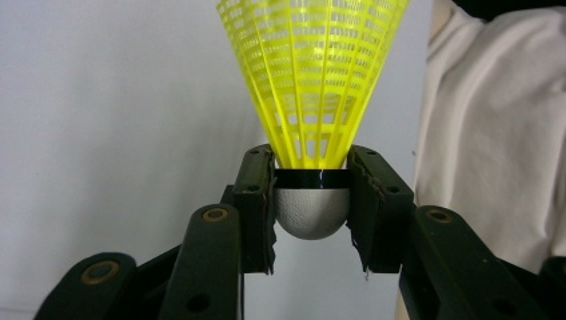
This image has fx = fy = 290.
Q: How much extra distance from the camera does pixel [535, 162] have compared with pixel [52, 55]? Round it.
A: 0.04m.
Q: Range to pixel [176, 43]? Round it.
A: 0.19m.
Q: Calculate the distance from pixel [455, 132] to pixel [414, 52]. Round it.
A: 0.08m.
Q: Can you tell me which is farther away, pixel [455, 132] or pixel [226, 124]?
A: Pixel [455, 132].
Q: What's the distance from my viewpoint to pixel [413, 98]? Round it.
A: 0.21m.
